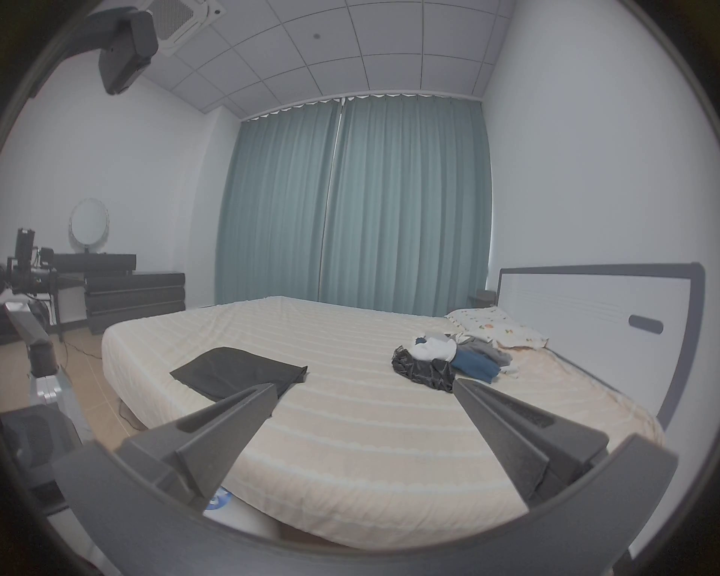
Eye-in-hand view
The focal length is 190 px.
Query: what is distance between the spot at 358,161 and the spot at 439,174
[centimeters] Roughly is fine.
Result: 85 cm
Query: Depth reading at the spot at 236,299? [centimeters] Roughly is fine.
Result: 228 cm
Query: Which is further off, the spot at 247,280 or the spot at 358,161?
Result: the spot at 247,280
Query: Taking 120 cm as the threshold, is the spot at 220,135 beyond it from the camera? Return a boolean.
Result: true
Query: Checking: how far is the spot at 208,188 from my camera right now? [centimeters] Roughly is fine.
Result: 195 cm
